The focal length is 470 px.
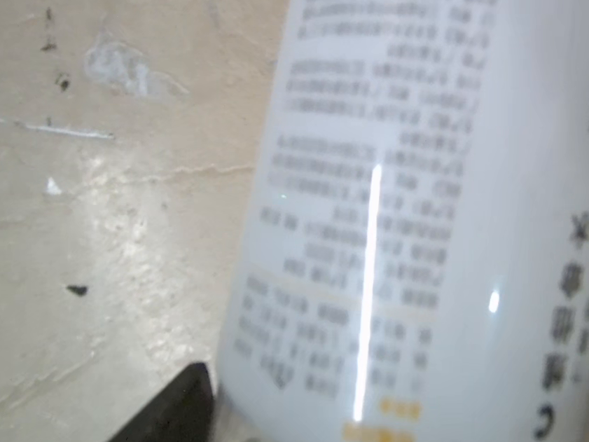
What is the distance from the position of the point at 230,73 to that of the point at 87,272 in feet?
0.198

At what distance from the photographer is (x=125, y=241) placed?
0.140 m

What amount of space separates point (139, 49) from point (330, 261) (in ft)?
0.291

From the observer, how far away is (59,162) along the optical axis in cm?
14.3

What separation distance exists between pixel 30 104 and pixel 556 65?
134 mm

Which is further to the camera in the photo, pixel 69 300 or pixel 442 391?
pixel 69 300

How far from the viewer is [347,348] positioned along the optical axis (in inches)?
3.03

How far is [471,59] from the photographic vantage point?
0.218 feet

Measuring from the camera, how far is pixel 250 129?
0.427ft

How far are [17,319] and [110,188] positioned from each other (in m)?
0.039

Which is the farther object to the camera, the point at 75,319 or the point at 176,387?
the point at 75,319

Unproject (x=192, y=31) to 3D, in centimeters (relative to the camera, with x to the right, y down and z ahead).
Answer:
(-2.6, -4.8, 13.2)

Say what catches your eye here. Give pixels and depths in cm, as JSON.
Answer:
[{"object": "white bottle", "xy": [444, 129], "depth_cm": 6.9}]

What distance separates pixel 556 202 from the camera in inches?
2.61

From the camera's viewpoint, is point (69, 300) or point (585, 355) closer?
point (585, 355)

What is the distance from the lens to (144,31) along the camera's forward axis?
0.135 m

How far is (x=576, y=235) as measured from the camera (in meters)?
0.067

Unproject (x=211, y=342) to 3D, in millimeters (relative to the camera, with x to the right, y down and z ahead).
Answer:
(-19, 28, 137)
